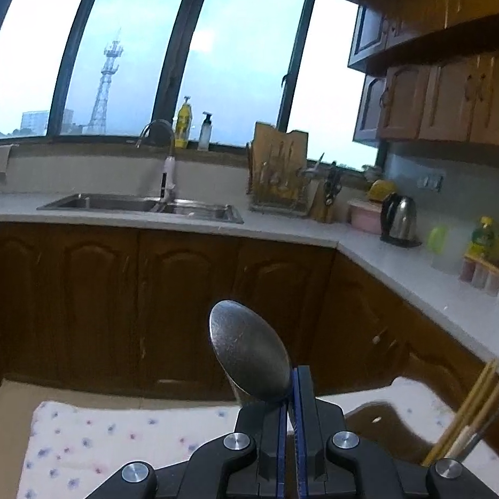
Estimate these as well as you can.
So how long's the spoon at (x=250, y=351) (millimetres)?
It's about 37 mm long.

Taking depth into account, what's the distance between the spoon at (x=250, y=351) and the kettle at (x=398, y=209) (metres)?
They're about 1.397 m apart.

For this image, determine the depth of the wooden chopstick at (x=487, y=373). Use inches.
Looks like 8.9 in.

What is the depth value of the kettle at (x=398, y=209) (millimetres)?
Roughly 1352 mm.

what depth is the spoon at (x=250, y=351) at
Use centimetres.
The depth is 10.0 cm.

